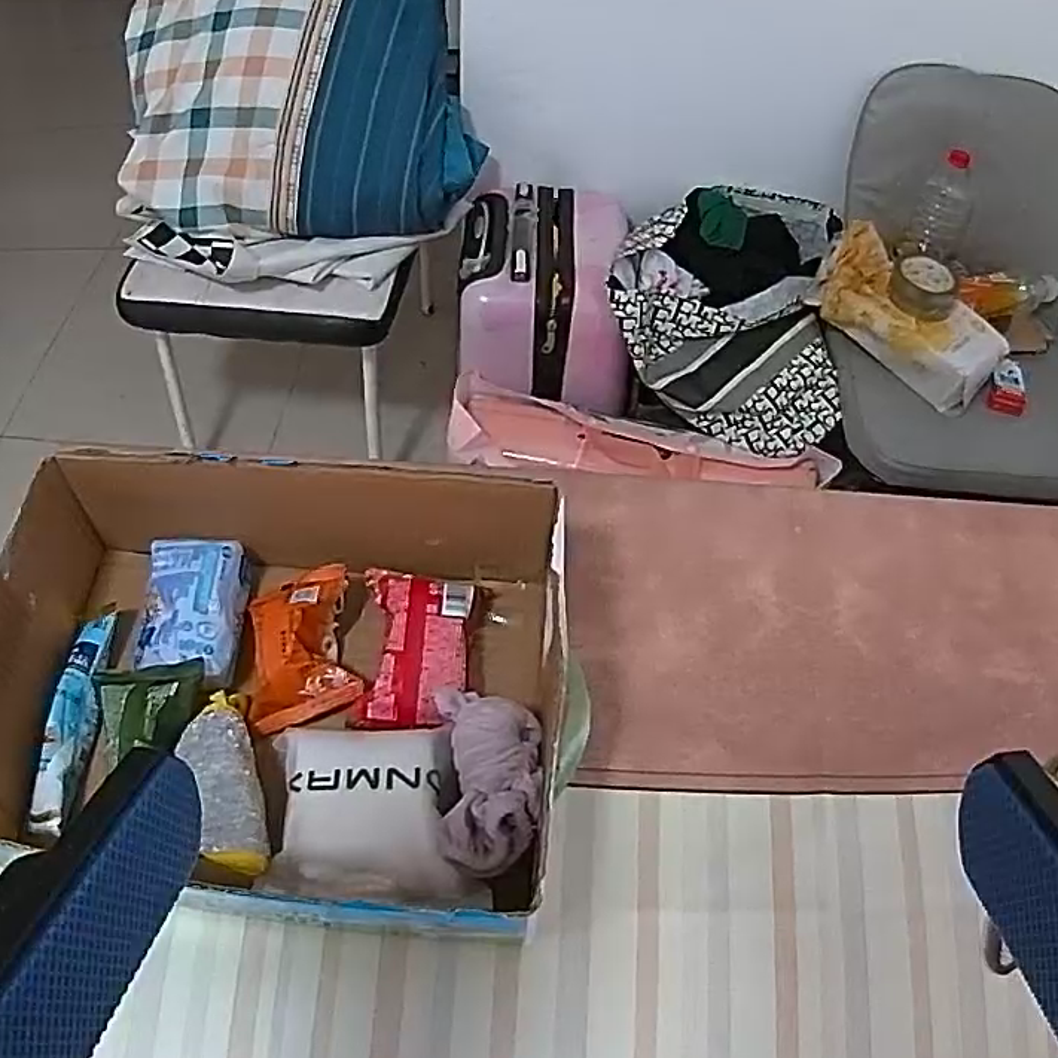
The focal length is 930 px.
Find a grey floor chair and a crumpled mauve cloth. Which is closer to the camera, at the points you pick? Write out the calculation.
Grey floor chair: at (1000, 159), depth ~ 109.0 cm
Crumpled mauve cloth: at (496, 773), depth ~ 43.1 cm
Comparison: 43.1 < 109.0
Closer: crumpled mauve cloth
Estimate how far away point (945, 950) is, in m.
0.458
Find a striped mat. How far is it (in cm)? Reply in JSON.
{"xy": [734, 1003], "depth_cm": 43.8}
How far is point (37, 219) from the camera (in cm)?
187.0
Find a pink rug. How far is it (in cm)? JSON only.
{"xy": [957, 631], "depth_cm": 59.1}
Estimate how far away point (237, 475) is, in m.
0.511
